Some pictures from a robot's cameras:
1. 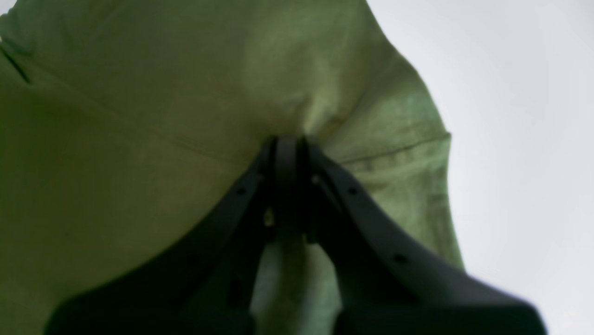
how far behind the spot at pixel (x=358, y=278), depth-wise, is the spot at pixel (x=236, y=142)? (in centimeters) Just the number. 5.3
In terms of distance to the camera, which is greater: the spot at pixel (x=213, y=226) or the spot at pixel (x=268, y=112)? spot at pixel (x=268, y=112)
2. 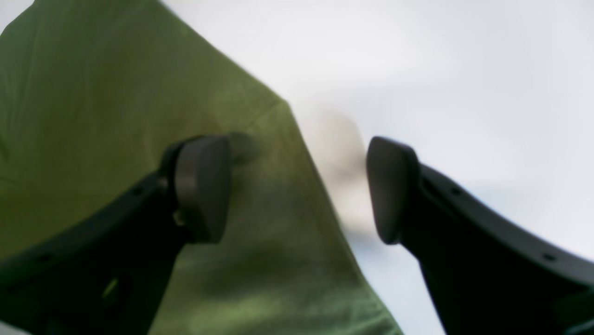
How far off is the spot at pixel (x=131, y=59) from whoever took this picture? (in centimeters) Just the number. 13.8
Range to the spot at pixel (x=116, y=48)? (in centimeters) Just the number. 13.8
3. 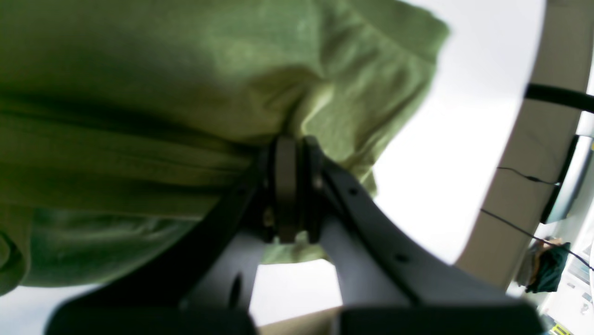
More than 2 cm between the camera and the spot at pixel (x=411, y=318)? Yes
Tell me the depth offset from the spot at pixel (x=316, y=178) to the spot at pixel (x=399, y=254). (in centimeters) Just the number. -3.4
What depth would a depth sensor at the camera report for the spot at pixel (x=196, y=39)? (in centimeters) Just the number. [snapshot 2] 13.9
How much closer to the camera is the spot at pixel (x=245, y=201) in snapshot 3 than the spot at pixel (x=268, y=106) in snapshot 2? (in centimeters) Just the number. 5.7
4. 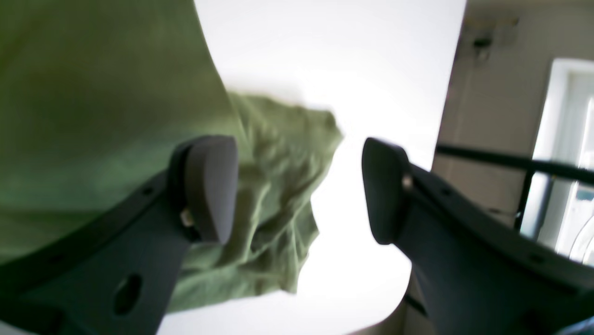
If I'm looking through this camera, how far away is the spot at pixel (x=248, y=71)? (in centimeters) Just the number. 19.3
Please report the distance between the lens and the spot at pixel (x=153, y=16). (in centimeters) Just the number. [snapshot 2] 13.8
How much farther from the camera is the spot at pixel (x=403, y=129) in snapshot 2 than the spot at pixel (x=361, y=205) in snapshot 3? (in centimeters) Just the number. 4.7
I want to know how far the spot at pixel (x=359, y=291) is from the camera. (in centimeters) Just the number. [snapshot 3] 7.0
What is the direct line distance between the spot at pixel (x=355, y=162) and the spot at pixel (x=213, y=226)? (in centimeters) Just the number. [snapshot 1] 7.3
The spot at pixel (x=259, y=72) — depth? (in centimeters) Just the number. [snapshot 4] 19.7
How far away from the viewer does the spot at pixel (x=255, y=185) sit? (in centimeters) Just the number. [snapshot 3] 8.7
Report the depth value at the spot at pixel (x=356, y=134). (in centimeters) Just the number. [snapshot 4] 25.6
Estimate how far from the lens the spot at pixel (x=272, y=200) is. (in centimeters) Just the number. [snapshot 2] 13.3
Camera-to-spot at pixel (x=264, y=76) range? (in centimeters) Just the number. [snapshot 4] 19.9
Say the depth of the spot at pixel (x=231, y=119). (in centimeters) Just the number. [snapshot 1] 12.3
